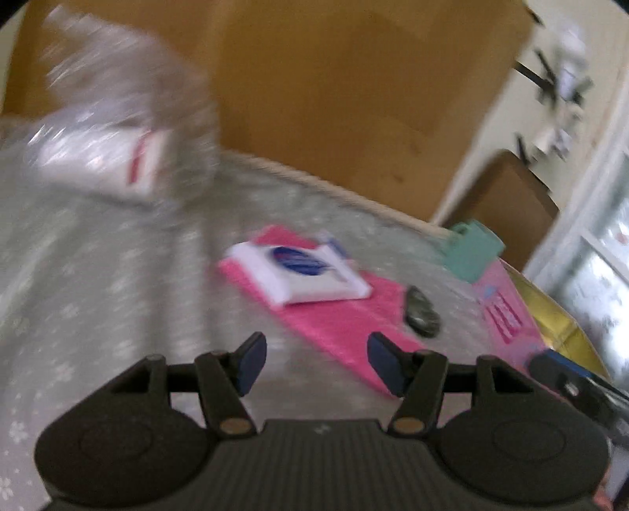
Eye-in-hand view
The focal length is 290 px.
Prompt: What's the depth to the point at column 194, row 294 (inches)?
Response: The point at column 194, row 294 sits about 7.6 in away.

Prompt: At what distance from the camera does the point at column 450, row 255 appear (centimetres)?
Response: The camera is 49.7 cm from the point at column 450, row 255.

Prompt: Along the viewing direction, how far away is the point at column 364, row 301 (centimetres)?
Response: I'd say 26.9 cm.

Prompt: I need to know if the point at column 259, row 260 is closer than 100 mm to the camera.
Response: no

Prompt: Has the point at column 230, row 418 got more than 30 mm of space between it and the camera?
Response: yes

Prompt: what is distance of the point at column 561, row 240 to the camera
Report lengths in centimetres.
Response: Close to 56.0 cm.

